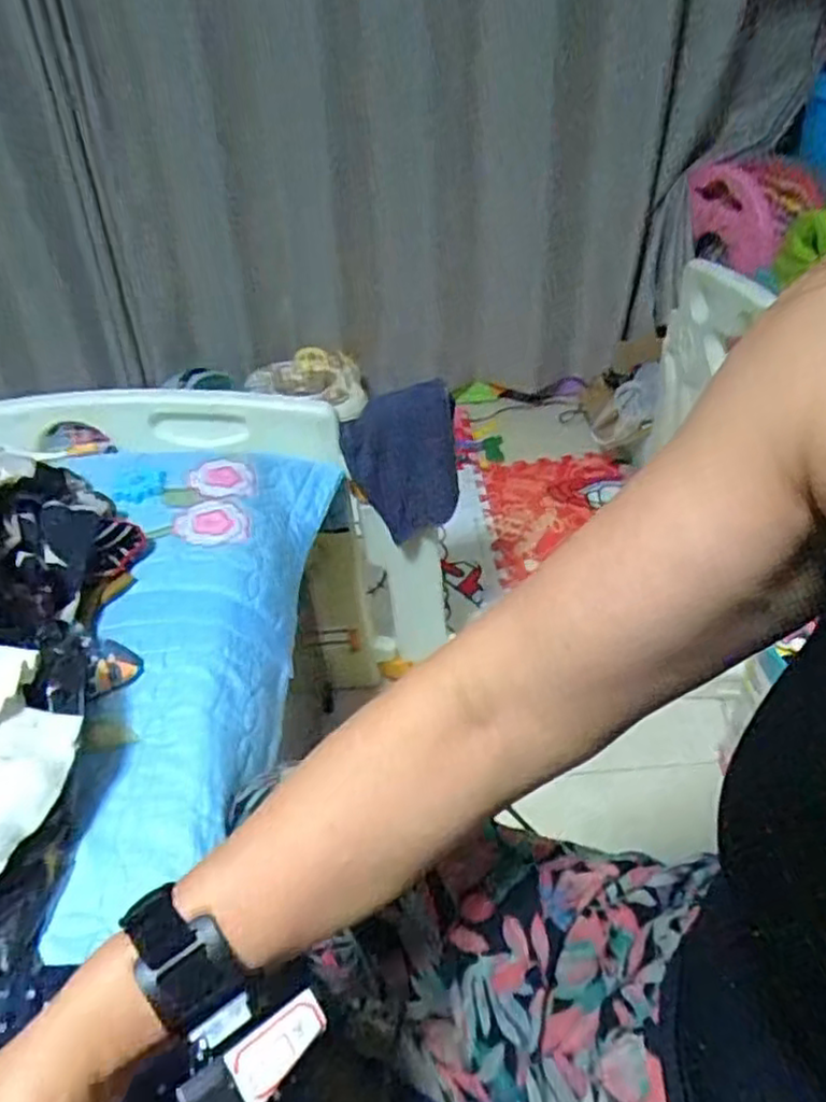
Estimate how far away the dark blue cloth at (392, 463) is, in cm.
107.8
